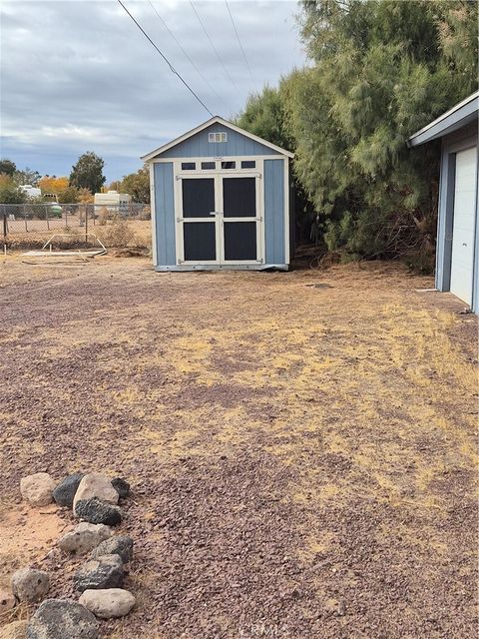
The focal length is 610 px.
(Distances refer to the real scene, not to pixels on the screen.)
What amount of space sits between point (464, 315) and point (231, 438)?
495 cm

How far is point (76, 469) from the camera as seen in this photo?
3.52 metres

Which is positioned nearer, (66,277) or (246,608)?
(246,608)

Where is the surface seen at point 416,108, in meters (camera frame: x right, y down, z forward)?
(2.90, -3.45, 9.99)

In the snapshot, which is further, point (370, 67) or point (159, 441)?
point (370, 67)

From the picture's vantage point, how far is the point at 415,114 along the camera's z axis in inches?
391

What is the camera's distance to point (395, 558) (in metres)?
2.57

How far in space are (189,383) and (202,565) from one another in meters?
2.60

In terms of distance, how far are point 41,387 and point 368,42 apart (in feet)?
31.2

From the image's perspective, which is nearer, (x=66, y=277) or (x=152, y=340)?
(x=152, y=340)

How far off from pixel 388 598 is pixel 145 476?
1547 millimetres

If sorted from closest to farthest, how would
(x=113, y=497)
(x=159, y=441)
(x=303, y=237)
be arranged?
(x=113, y=497), (x=159, y=441), (x=303, y=237)

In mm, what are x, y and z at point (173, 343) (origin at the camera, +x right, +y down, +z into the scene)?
(-705, 260, 6496)

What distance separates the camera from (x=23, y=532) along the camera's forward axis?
2.89m

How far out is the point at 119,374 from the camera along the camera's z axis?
5363mm

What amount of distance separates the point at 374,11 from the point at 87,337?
8.48 meters

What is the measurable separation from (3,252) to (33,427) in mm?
16482

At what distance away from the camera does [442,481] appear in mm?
3268

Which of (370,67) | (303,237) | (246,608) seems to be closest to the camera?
(246,608)

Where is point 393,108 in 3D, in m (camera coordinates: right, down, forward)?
(2.62, -3.59, 10.39)

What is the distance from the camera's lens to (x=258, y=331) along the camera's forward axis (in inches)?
277

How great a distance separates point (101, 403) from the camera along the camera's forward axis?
15.2ft

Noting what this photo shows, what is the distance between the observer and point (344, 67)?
433 inches
